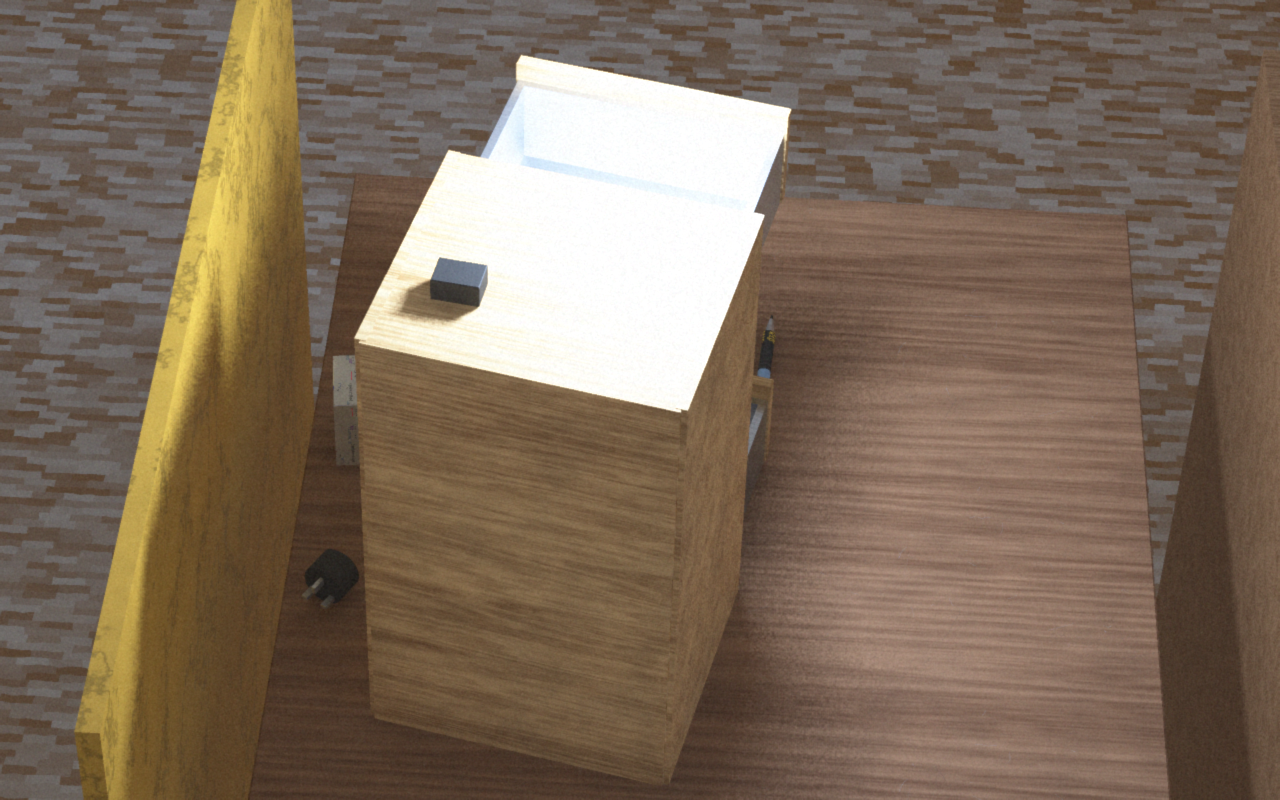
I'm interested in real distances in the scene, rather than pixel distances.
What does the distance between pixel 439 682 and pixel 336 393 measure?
382 millimetres

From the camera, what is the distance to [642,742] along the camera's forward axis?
3124 mm

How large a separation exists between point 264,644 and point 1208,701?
3.351 ft

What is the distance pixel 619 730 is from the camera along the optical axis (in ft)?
10.241

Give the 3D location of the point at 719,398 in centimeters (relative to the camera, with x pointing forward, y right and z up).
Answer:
(297.3, 6.9, 0.1)

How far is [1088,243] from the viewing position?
371.3cm

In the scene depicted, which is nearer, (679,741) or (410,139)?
(679,741)

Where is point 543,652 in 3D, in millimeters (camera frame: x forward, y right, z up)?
(3077, -86, -226)

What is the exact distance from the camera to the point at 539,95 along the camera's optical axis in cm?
317.1

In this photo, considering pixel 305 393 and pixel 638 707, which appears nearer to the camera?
pixel 638 707

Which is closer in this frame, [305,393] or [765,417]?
[765,417]

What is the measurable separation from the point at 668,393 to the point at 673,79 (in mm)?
2539

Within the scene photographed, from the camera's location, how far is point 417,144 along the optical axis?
5.201 metres

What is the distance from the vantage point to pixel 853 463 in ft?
11.366

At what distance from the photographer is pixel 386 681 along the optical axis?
10.388 feet

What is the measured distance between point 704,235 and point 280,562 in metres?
0.983

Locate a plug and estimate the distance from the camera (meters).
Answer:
(330, 577), 3.281 meters

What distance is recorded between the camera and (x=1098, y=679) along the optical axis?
128.60 inches
